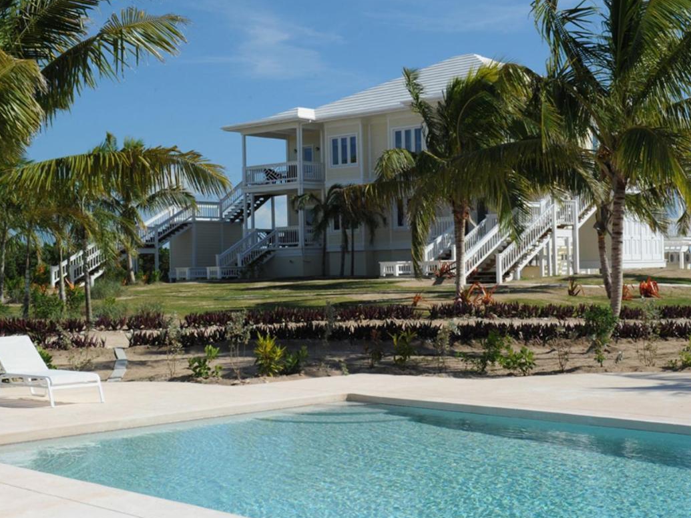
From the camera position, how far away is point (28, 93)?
12.0 metres

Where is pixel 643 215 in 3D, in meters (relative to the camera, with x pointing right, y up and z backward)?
(7.89, 1.16, -25.28)

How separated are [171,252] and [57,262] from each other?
5064 millimetres

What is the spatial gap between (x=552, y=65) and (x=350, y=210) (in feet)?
68.3

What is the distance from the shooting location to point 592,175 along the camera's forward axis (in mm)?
18330

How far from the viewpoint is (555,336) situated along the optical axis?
1668 centimetres

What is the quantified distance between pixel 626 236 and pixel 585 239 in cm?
168

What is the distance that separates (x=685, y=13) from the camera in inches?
567

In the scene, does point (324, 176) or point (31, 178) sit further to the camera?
point (324, 176)

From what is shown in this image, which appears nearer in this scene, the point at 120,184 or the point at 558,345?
the point at 120,184

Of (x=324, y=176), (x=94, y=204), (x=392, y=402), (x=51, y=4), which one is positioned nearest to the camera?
(x=392, y=402)

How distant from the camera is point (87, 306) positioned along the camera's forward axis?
21.3 metres

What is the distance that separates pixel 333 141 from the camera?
41165 mm

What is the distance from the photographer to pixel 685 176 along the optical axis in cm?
1395

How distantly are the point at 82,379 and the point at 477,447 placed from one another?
189 inches

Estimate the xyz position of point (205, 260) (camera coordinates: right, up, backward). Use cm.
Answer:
(-638, -7, -4389)

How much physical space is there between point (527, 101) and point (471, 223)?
14.9m

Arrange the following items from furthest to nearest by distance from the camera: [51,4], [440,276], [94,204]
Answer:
[440,276]
[94,204]
[51,4]

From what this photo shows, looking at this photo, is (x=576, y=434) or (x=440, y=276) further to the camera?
(x=440, y=276)

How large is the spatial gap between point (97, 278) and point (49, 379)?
28.3 metres

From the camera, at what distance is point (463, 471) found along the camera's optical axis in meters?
8.45

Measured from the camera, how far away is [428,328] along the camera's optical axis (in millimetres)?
16904

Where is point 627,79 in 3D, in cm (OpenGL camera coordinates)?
(446, 285, -1508)
